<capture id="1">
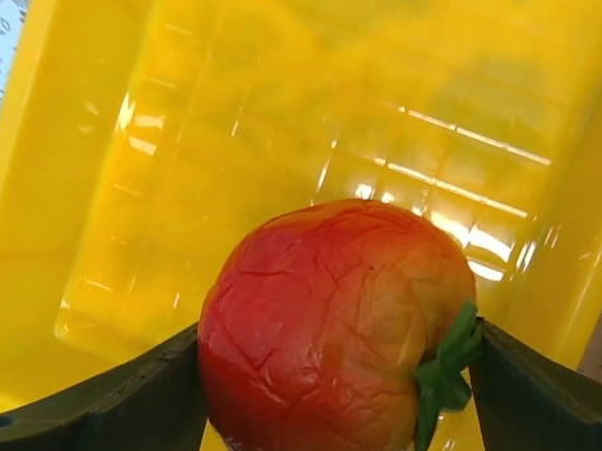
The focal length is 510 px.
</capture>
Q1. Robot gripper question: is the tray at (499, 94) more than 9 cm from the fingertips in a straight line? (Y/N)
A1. Y

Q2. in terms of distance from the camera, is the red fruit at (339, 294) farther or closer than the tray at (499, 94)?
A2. Closer

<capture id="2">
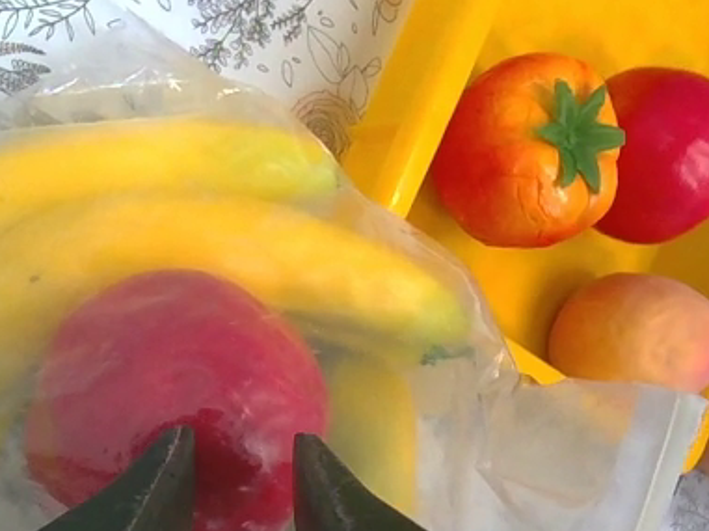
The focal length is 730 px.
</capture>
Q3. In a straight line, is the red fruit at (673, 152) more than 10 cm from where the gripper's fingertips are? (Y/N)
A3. Y

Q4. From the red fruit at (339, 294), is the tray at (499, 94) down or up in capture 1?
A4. Up

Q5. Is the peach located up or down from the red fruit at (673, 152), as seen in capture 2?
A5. Down

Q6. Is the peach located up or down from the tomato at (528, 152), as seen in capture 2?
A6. Down

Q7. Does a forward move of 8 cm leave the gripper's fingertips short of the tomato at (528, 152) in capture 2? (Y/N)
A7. Y

